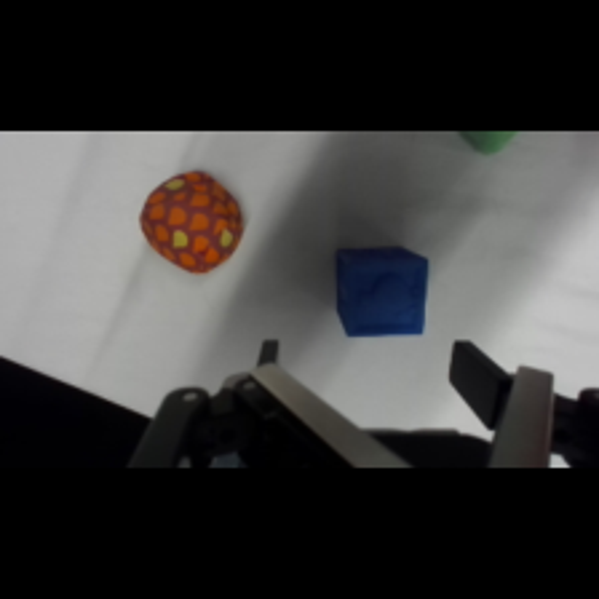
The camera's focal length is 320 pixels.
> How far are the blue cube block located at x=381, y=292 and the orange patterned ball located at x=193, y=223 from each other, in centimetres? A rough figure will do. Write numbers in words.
Thirteen centimetres
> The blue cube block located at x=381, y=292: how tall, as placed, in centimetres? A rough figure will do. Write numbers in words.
Five centimetres
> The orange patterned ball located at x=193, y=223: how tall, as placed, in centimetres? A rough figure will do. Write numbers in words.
Six centimetres
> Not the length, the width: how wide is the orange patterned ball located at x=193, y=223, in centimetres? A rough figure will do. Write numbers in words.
Six centimetres
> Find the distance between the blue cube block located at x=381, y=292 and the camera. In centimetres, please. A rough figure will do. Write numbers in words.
Twenty-three centimetres
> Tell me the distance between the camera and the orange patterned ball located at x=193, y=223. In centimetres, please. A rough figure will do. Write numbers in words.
Twenty centimetres
